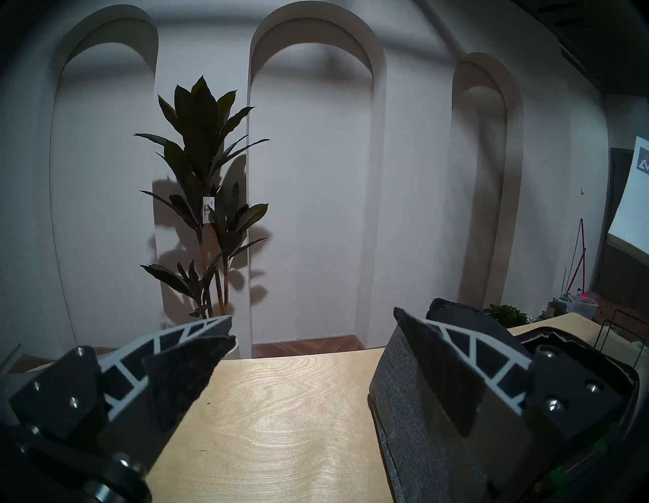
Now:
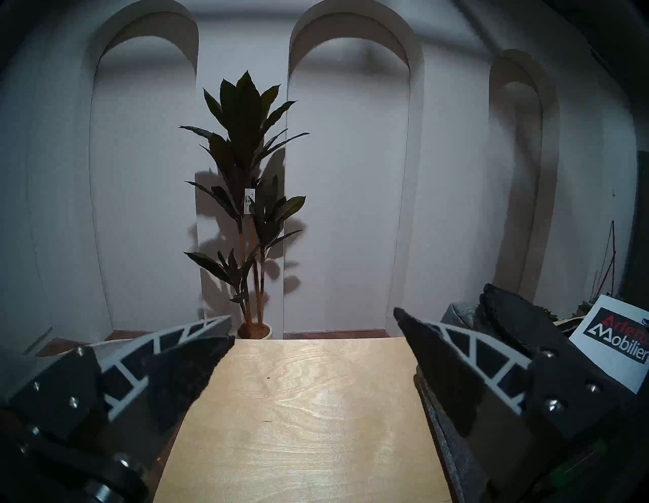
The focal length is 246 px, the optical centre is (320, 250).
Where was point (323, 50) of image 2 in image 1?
[286, 56]
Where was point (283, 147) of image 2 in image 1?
[243, 154]
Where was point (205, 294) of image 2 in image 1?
[167, 308]
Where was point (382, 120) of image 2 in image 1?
[345, 126]
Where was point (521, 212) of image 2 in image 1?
[485, 214]
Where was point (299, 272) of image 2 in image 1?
[265, 281]
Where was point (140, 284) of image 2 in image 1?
[101, 298]
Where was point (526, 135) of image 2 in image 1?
[489, 139]
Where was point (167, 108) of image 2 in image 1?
[126, 115]
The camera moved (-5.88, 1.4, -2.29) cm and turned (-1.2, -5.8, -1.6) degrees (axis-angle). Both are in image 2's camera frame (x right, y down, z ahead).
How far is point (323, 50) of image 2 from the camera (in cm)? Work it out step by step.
Same point in image 1: (286, 56)
Lens distortion: too large to triangulate
Depth by eye ≈ 138.4 cm
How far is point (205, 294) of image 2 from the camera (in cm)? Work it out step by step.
Same point in image 1: (167, 308)
Lens distortion: too large to triangulate
Depth by eye ≈ 145.8 cm
